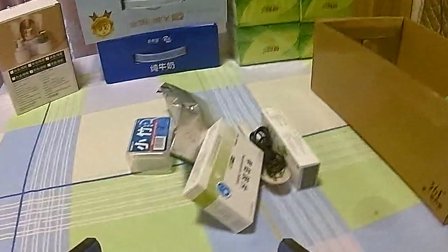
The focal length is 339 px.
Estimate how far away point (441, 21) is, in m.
0.723
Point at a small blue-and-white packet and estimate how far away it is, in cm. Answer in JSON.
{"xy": [149, 143], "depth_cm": 41.4}
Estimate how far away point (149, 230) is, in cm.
34.9
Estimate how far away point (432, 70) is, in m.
0.464
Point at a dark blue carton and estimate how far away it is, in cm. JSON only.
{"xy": [159, 54], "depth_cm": 59.1}
